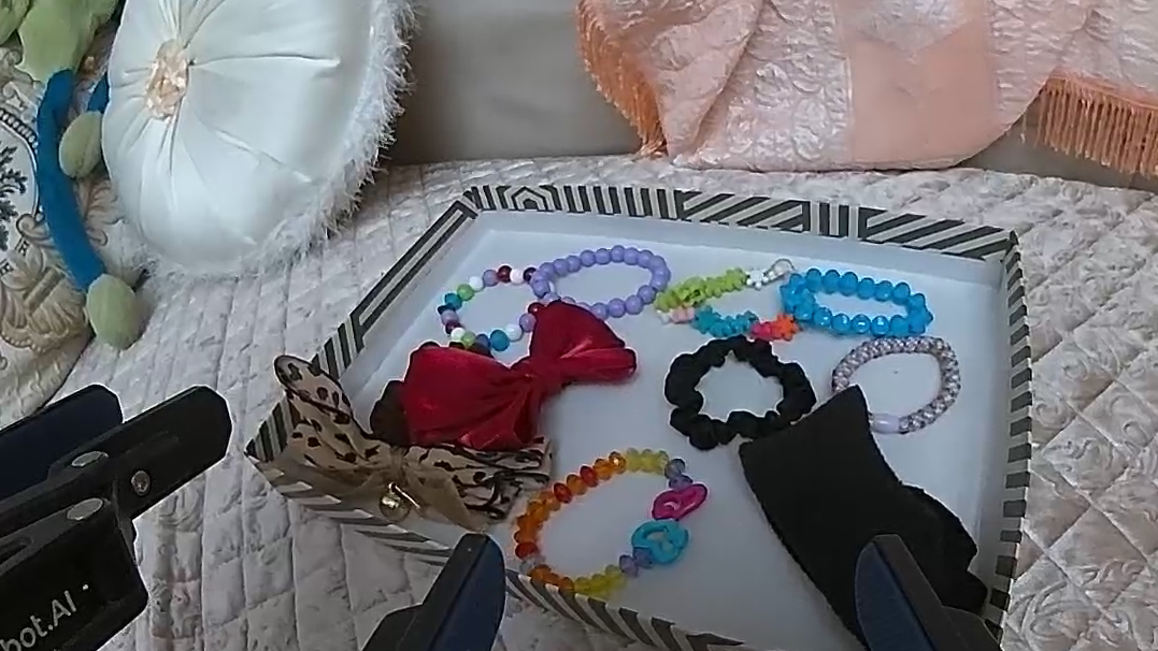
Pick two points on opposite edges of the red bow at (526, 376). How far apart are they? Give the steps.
Real span ≈ 11.1 cm
Opposite edges: (402, 422), (622, 341)
Apparent span = √((622 - 402)² + (422 - 341)²) = 234 px
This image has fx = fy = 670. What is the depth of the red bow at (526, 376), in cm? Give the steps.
Depth = focal length × real span / apparent span = 670 × 11.1 / 234 = 31.8 cm
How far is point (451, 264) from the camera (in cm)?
40.0
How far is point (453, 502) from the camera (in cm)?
27.1
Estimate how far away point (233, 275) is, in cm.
46.9
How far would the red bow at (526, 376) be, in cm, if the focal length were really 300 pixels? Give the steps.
Depth = focal length × real span / apparent span = 300 × 11.1 / 234 = 14.2 cm
